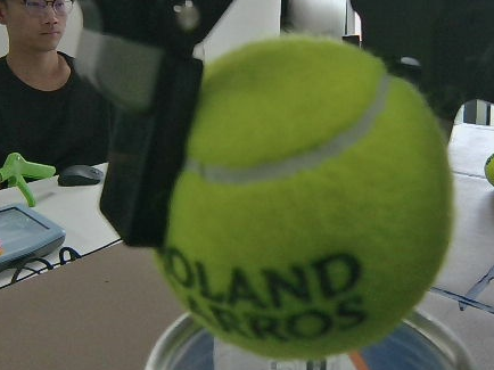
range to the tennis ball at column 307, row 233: 5.1 inches
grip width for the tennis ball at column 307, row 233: 3.0 inches
